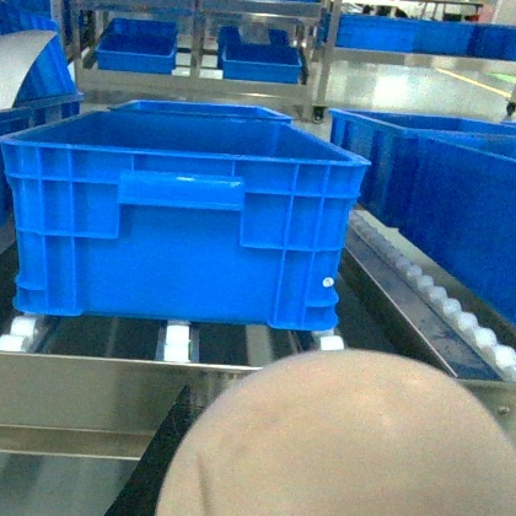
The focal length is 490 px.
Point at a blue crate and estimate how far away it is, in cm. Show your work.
Location: (149, 218)
Endpoints: (14, 208), (346, 228)
Size in the image = sqrt((346 - 14)^2 + (228 - 208)^2) = 333 px
Physical size ≈ 29.1 cm
Distance = focal length * physical size / size in the image = 490 * 29.1 / 333 = 42.8 cm
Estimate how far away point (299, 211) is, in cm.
42.4
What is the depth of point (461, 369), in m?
0.41
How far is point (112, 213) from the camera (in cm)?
42.3
